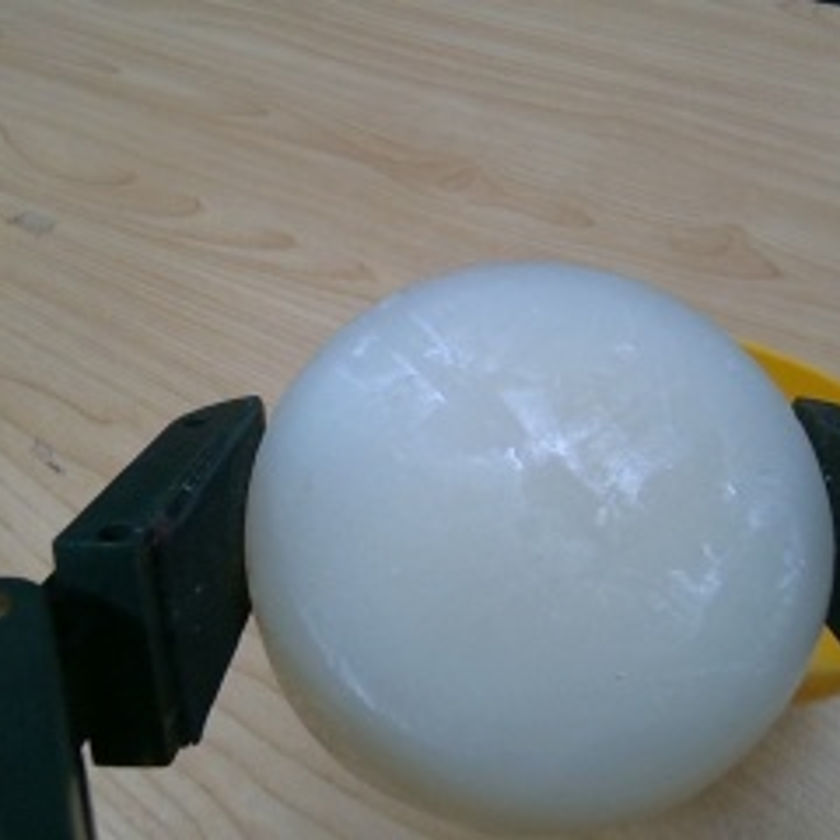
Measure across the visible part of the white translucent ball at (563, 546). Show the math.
Actual size ≈ 6.3 cm
Edge pixels: (250, 546), (831, 546)
Size in the image = 831 - 250 = 581 px
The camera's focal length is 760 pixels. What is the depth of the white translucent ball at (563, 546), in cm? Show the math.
Distance from the camera = focal length · actual size / size in the image = 760 · 6.3 / 581 = 8.2 cm
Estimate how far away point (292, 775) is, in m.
0.18
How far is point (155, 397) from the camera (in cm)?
25.1
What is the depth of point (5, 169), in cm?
33.7
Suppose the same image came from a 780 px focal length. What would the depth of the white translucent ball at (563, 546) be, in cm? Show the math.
Distance from the camera = focal length · actual size / size in the image = 780 · 6.3 / 581 = 8.5 cm
